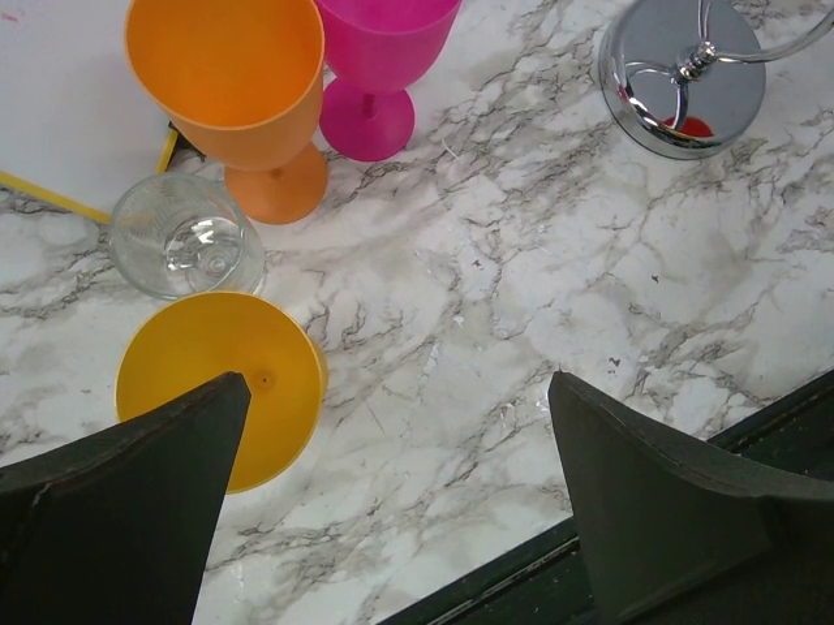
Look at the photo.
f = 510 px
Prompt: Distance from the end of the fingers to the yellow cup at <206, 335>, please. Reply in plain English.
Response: About 12.9 cm.

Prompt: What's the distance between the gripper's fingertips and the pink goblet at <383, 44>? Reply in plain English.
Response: approx 17.7 cm

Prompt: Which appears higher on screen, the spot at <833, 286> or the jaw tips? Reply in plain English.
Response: The spot at <833, 286> is higher in the picture.

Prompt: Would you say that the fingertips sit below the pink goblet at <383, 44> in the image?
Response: Yes.

